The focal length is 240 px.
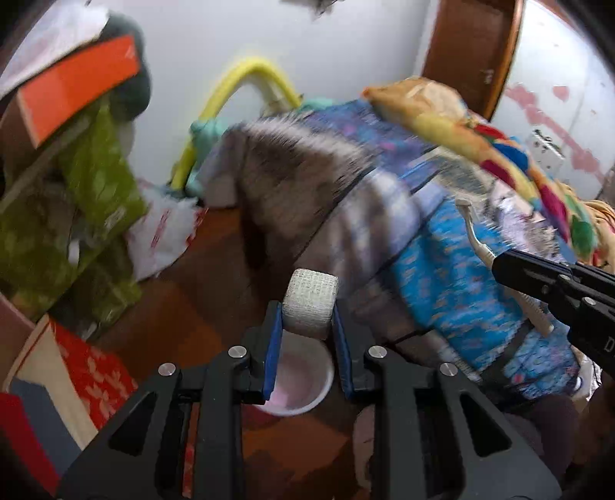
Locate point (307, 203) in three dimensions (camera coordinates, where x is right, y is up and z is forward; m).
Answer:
(-0.001, 0.068, 0.355)

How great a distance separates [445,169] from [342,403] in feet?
2.066

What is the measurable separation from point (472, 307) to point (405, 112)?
0.589 meters

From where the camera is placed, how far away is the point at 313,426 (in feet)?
1.592

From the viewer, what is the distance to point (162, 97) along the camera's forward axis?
2.031 ft

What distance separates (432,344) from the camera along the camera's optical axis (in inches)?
11.63

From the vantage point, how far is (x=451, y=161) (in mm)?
461

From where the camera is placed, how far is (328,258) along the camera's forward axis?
0.341 m

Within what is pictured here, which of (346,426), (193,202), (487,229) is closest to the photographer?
(487,229)

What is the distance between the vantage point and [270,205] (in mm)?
415

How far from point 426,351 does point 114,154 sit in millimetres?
651

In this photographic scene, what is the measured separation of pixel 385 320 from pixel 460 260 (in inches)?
5.96

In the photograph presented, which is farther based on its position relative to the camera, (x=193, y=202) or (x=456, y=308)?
(x=193, y=202)

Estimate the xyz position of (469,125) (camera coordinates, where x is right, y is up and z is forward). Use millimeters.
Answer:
(533, 404, 566)

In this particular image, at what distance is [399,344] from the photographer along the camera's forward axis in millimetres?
356

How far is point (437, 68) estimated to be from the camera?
72.78 inches

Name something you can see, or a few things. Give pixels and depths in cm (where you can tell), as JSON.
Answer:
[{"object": "white bandage roll", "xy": [310, 304], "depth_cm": 11.3}, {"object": "orange box", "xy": [73, 85]}, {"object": "white round bin", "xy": [308, 392]}, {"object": "green bag", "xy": [88, 200]}, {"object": "blue patterned cover", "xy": [442, 269], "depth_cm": 29.2}, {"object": "white plastic bag", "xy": [162, 231], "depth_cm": 65.4}]

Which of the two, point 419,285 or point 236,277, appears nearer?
point 419,285
